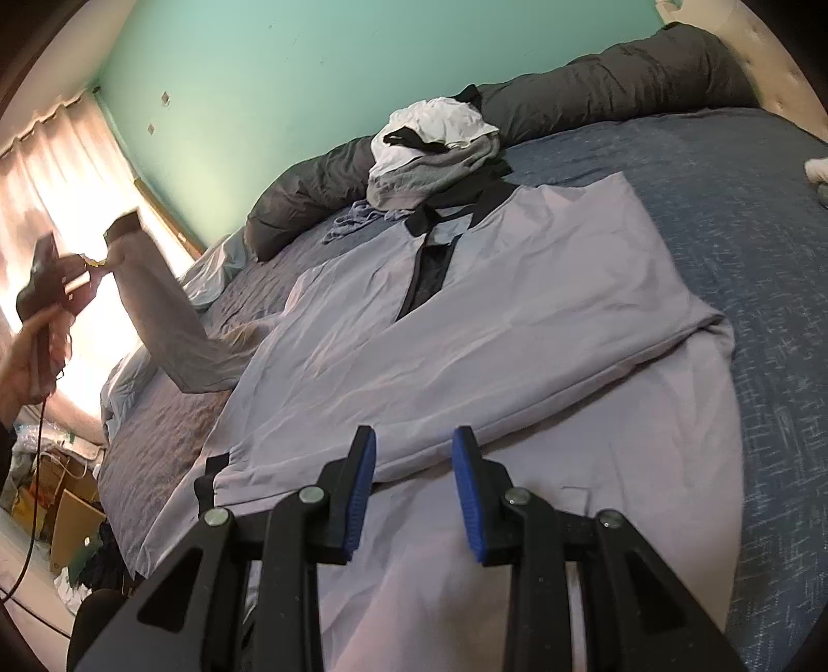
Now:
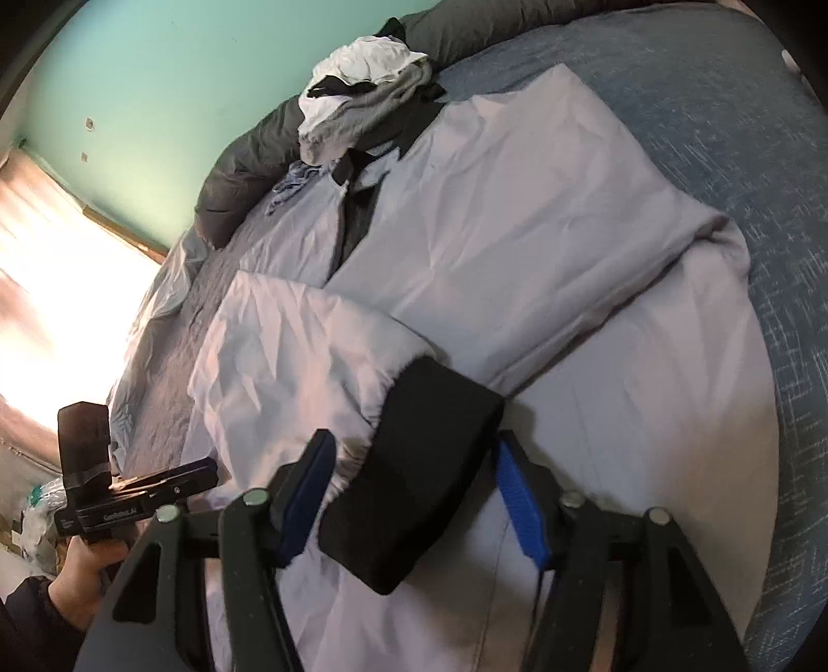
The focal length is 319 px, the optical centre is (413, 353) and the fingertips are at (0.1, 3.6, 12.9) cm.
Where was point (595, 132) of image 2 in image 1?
[641, 240]
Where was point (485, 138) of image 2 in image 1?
[554, 229]
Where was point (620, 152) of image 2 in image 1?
[656, 260]
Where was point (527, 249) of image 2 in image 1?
[583, 321]
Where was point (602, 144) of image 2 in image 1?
[644, 251]
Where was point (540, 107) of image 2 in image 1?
[601, 211]
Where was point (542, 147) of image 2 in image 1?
[600, 247]
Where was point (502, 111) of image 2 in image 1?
[569, 207]
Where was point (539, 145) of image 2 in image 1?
[598, 244]
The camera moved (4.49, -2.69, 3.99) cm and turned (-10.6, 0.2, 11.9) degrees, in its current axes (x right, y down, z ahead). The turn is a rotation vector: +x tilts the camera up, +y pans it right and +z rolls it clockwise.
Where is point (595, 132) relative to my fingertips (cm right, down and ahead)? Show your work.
In image 1: (641, 240)
Lens distortion: too large to triangulate
Depth by eye ~ 12.8 cm
Right of the camera ~ 10.5 cm
Down from the camera ~ -12.8 cm
From the fingertips = (right, down, depth) - fingertips = (10.5, -12.8, 12.8) - (0.1, 3.6, 12.9) = (10.4, -16.4, -0.1) cm
Is that point where the fingertips would close? no
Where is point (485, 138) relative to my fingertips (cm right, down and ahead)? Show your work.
In image 1: (554, 229)
Lens distortion: too large to triangulate
Depth by eye ~ 18.9 cm
Right of the camera ~ 5.2 cm
Down from the camera ~ -15.7 cm
From the fingertips = (right, down, depth) - fingertips = (5.2, -15.7, 18.9) - (0.1, 3.6, 12.9) = (5.1, -19.3, 6.0) cm
Is that point where the fingertips would close? no
